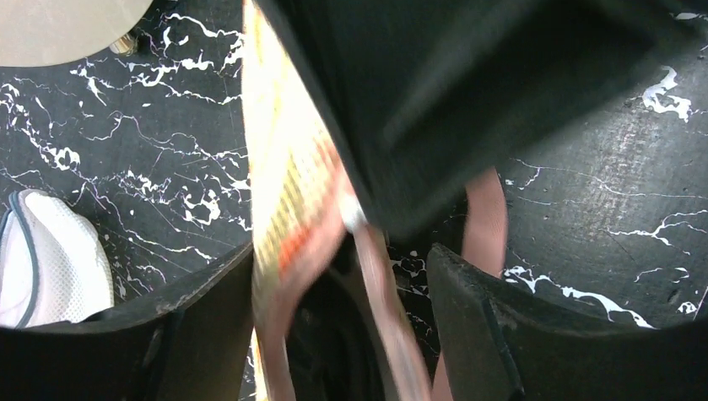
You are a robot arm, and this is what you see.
- How far is the spot at pixel column 593, row 303 from where the picture was taken? In centimetres, please. Use a full sentence.
- From the viewpoint of this photo, the spot at pixel column 593, row 303 is 20.0 centimetres away.
- How much distance separates the camera from the spot at pixel column 645, row 264? In centimetres, please. Use a full sentence.
- The distance from the camera to the spot at pixel column 645, row 264 comes out to 19.0 centimetres.
- What depth does the camera see the spot at pixel column 59, row 165 at? In centimetres, please. Use a full sentence.
- The camera sees the spot at pixel column 59, row 165 at a depth of 38.0 centimetres.
- depth of the spot at pixel column 203, row 66
In centimetres, please. Use a full sentence.
- The z-distance from the camera to the spot at pixel column 203, row 66 is 29.2 centimetres.
- Measure the straight-line distance from the spot at pixel column 175, row 223 to the spot at pixel column 203, row 66. In centimetres, please. Use a full sentence.
- Measured point to point, the spot at pixel column 175, row 223 and the spot at pixel column 203, row 66 are 13.6 centimetres apart.
- So how far is the spot at pixel column 321, row 236 from the spot at pixel column 59, row 165? In centimetres, please. Use a full sentence.
- distance from the spot at pixel column 321, row 236 to the spot at pixel column 59, row 165 is roughly 40.3 centimetres
- depth of the spot at pixel column 175, row 223 relative to the spot at pixel column 321, row 236, how much more
In centimetres, please. Use a full sentence.
- The additional distance from the camera to the spot at pixel column 175, row 223, beyond the spot at pixel column 321, row 236, is 20.0 centimetres.
- The spot at pixel column 571, row 73 is how far from the camera? In centimetres, please. Use a full sentence.
- The spot at pixel column 571, row 73 has a depth from the camera of 6.2 centimetres.
